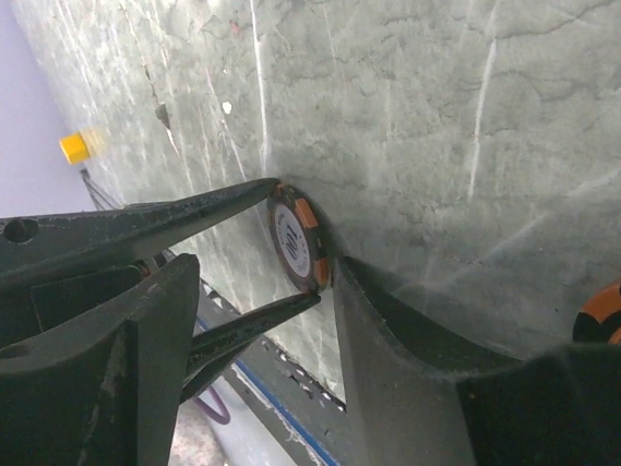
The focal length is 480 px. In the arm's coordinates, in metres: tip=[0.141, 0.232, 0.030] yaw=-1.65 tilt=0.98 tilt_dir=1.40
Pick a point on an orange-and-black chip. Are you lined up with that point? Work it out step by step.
Orange-and-black chip: pixel (296, 228)
Spot straight below the gripper: (304, 240)
Gap right in the image ≈ -0.005 m
Gap up in the image ≈ 0.001 m
Image right, in the arm's axes = (cos(yaw), sin(yaw)) = (cos(-1.65), sin(-1.65)) = (-0.079, -0.997)
Image up, in the arm's axes = (-sin(yaw), cos(yaw)) = (0.997, -0.079)
Move = gap right × image right + gap up × image up = -0.005 × (-0.079, -0.997) + 0.001 × (0.997, -0.079) = (0.001, 0.005) m
Goal = tip + move = (0.141, 0.232) + (0.001, 0.005) = (0.142, 0.237) m
Length of the move = √(0.001² + 0.005²) = 0.005 m
Lined up (within 0.02 m)? 0.005 < 0.02, so yes
